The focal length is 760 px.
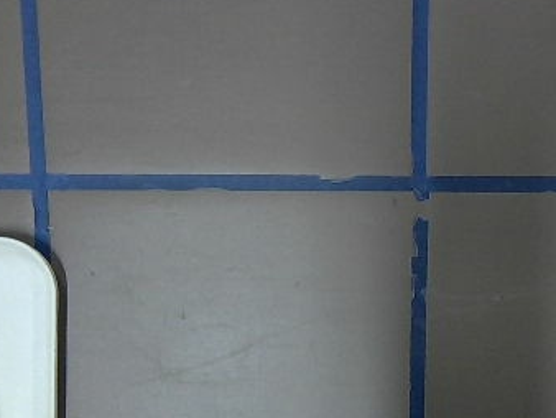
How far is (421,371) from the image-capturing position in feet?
1.579

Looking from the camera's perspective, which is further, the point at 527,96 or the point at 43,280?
the point at 43,280

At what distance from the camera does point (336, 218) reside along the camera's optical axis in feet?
1.577

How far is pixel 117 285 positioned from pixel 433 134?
22.2 cm

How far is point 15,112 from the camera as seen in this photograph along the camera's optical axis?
49.4 centimetres

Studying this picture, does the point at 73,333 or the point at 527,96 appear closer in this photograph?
the point at 527,96

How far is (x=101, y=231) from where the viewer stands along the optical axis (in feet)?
1.623

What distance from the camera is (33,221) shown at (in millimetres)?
498

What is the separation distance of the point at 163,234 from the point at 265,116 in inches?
3.88

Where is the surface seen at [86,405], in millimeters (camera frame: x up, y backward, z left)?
(-129, -503, 125)

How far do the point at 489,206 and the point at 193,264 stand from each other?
0.627ft

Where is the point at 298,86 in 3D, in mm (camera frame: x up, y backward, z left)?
(75, -478, -13)

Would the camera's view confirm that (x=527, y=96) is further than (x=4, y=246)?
No

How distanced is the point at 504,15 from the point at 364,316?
0.672ft

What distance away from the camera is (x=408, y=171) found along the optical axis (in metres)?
0.475

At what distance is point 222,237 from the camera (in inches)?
19.20

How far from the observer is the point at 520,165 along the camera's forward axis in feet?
1.535

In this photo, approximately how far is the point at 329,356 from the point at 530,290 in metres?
0.136

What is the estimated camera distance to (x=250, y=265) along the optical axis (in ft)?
1.598

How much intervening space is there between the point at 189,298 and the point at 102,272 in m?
0.057

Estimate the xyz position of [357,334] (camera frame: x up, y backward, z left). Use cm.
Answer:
(-8.1, -48.4, -5.1)
